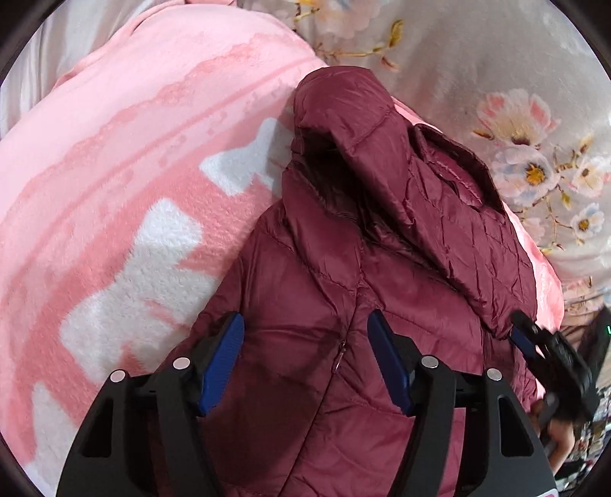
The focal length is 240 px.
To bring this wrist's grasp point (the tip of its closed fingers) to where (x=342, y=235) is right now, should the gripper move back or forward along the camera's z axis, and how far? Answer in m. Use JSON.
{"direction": "forward", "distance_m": 0.025}

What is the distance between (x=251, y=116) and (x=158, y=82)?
0.372 feet

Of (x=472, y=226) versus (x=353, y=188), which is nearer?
(x=353, y=188)

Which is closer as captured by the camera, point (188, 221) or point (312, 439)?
point (312, 439)

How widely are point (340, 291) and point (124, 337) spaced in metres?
0.129

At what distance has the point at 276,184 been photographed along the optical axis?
172mm

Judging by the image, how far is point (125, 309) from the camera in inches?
4.06

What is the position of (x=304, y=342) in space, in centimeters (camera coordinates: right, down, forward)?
(-0.2, 4.5, 11.9)

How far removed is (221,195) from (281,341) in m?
0.105

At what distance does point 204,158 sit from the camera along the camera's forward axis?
15.6 centimetres

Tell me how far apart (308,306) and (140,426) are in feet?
0.334

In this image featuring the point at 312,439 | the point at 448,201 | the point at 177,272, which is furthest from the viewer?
the point at 448,201

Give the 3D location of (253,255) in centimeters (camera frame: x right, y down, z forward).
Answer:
(-3.1, 0.0, 13.3)

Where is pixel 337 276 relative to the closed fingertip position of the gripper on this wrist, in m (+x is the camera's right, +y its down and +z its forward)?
(0.018, -0.023, 0.008)

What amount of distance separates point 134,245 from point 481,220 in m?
0.400

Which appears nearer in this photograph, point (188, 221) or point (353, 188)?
point (188, 221)

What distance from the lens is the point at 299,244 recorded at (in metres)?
0.140

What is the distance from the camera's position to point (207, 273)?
0.133 m

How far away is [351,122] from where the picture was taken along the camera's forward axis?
0.139 metres

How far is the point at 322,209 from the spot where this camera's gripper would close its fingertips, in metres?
0.074

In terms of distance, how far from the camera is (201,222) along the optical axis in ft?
0.474

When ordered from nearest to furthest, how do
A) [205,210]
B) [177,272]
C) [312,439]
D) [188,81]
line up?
1. [312,439]
2. [177,272]
3. [205,210]
4. [188,81]

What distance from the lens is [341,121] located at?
0.137 meters

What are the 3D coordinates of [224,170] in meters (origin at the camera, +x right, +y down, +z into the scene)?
(-0.062, -0.064, 0.160)

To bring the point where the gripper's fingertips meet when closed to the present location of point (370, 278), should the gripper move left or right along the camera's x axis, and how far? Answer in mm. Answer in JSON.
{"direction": "right", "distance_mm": 42}

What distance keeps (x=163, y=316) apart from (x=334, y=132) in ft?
0.487

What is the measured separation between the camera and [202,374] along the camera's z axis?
0.064 m
